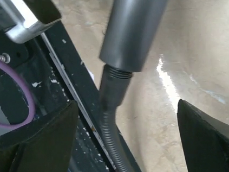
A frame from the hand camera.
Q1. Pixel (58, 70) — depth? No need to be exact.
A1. 27 centimeters

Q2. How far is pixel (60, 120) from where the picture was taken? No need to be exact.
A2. 11 centimeters

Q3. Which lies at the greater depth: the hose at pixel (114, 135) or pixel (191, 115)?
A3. the hose at pixel (114, 135)

